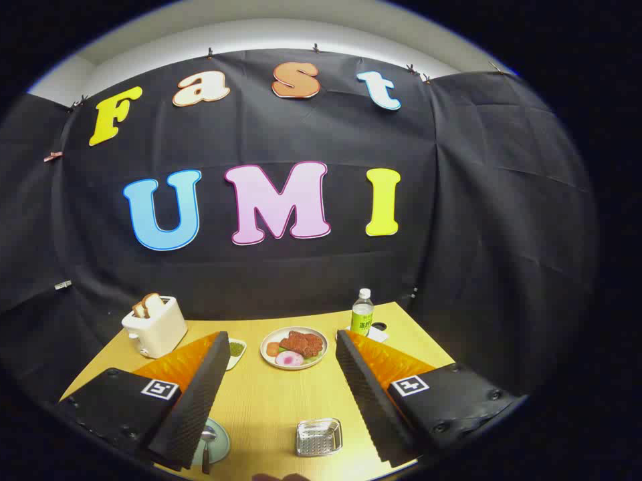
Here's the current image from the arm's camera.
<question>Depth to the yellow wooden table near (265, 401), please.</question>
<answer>Around 37 centimeters.</answer>
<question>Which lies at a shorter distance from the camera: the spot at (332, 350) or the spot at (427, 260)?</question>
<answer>The nearer one is the spot at (332, 350).</answer>
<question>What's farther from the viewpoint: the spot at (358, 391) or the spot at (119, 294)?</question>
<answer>It's the spot at (119, 294).</answer>
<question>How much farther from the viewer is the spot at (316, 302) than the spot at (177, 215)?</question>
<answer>21 centimeters.</answer>
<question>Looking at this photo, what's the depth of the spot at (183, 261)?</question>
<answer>Depth: 71 centimeters.</answer>
